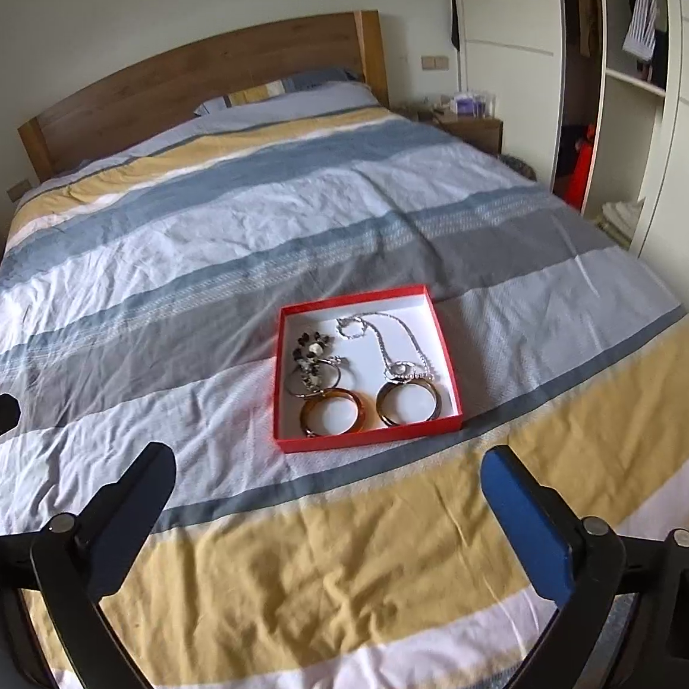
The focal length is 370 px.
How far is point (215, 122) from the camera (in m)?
1.24
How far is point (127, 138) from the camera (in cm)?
136.6
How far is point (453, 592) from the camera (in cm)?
26.9
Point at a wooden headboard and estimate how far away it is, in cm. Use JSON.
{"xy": [157, 93], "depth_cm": 126.9}
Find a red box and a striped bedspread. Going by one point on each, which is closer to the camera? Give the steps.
Red box: at (411, 296), depth ≈ 49.4 cm
Striped bedspread: at (358, 578), depth ≈ 29.2 cm
Compare the depths: 29.2 < 49.4
Answer: striped bedspread
